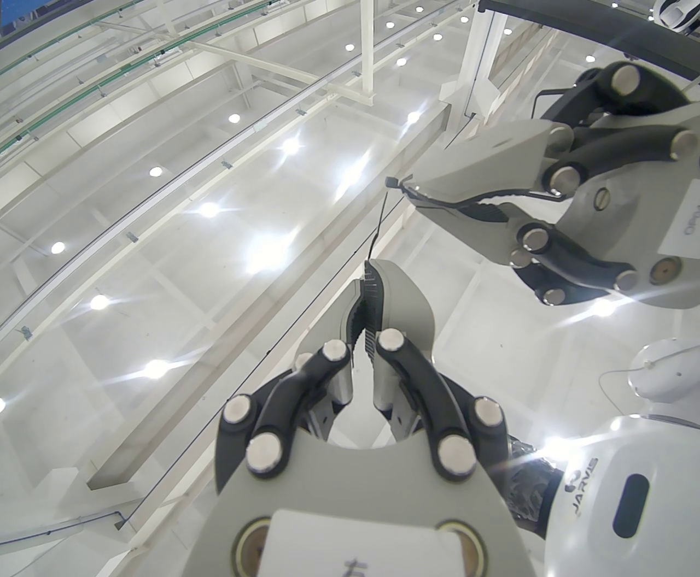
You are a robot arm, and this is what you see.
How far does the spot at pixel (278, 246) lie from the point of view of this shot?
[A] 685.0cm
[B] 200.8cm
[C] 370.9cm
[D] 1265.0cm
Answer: C
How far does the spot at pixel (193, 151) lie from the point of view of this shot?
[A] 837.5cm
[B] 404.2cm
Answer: B
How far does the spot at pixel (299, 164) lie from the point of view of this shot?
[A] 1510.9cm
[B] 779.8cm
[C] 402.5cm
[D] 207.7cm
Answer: C
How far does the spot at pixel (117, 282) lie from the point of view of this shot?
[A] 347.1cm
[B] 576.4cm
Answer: A
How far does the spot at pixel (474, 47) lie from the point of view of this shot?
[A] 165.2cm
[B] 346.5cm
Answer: B
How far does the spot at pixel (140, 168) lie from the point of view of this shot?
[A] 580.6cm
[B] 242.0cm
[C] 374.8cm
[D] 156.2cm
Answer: C
